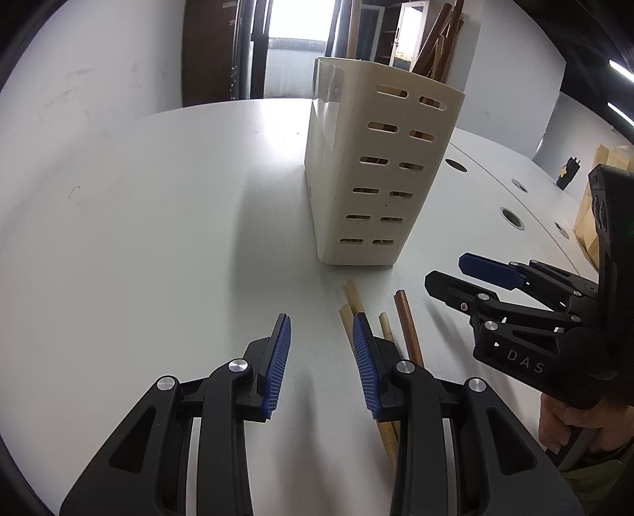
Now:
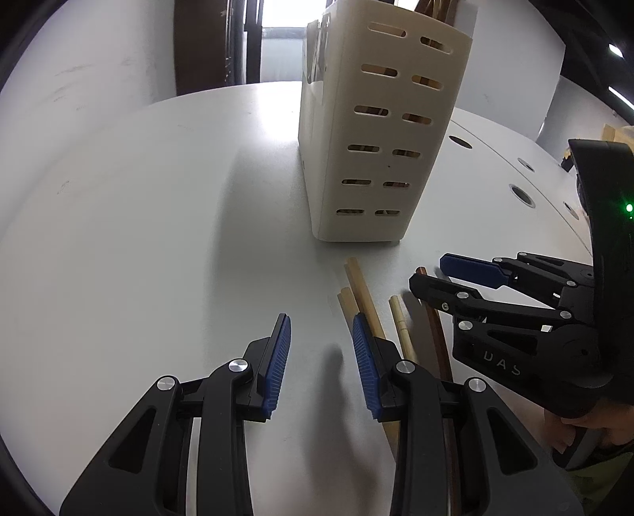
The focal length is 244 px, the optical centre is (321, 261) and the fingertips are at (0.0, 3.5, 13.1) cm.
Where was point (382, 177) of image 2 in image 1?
[380, 213]
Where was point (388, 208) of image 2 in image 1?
[384, 238]
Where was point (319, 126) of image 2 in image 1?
[328, 168]
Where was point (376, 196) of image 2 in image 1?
[374, 228]
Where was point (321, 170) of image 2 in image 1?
[331, 205]
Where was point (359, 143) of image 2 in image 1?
[362, 187]
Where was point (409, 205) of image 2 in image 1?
[402, 235]
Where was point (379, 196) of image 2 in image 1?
[376, 228]
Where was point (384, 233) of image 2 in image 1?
[379, 258]
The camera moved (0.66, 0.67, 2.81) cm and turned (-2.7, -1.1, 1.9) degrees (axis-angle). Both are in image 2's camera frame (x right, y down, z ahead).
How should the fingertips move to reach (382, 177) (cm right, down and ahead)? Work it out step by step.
Match in image 1: (380, 213)
Lens distortion: too large to triangulate
Depth by eye ≈ 13.2 cm
Right of the camera ≈ 3.5 cm
Down from the camera ≈ -4.8 cm
Offset = (right, down, depth) − fingertips = (3.5, -4.8, 13.2) − (0.0, 3.5, 13.1) = (3.5, -8.3, 0.1) cm
Between the fingers? no
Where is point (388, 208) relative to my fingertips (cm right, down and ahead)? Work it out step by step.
Match in image 1: (384, 238)
Lens distortion: too large to triangulate
Depth by eye ≈ 15.1 cm
Right of the camera ≈ 4.4 cm
Down from the camera ≈ -3.4 cm
Offset = (right, down, depth) − fingertips = (4.4, -3.4, 15.1) − (0.0, 3.5, 13.1) = (4.4, -6.9, 2.0) cm
Between the fingers? no
